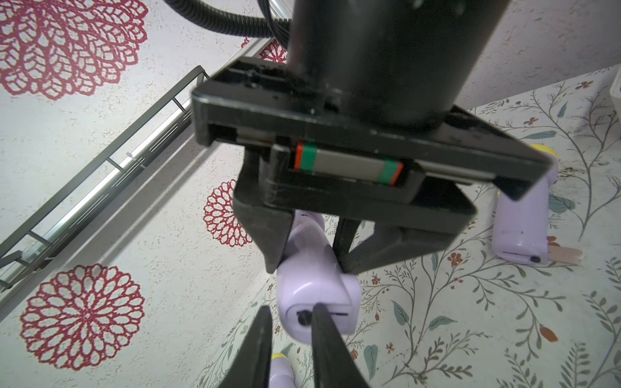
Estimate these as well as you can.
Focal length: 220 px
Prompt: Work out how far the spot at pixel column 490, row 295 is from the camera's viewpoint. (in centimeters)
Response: 21.0 cm

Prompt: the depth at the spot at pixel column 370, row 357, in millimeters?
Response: 255 mm

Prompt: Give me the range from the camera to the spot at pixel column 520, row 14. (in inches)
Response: 13.8 in

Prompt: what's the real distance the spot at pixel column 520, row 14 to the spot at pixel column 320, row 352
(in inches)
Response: 21.8 in

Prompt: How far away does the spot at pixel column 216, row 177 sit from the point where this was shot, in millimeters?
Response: 553 mm

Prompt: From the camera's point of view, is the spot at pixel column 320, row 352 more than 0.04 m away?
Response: Yes

